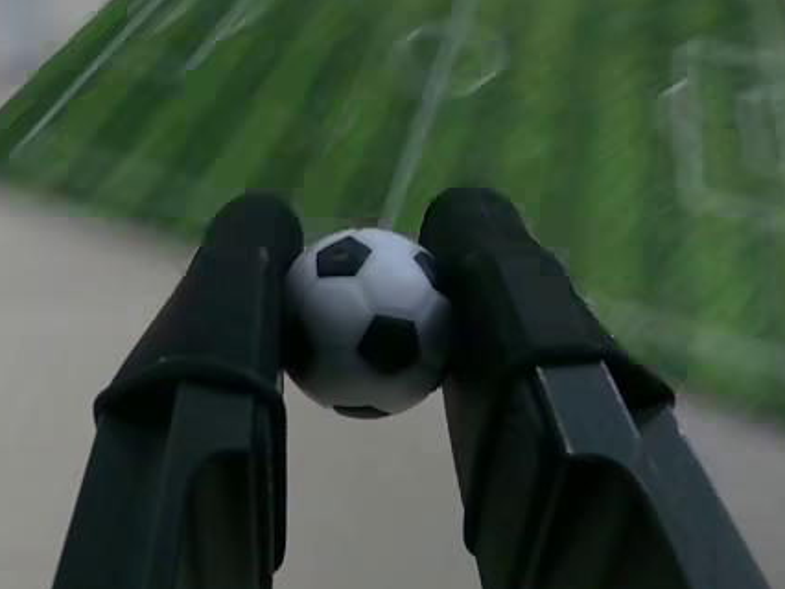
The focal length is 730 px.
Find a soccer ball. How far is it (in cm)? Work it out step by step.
Pixel: (367, 319)
Endpoints: (368, 229), (368, 416)
Size in the image = 416 - 229 = 187 px
Physical size ≈ 2.1 cm
Depth = focal length · physical size / size in the image = 730 · 2.1 / 187 = 8.2 cm
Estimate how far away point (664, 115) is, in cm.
21.8
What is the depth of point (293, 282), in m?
0.082
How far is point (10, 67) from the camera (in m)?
0.238
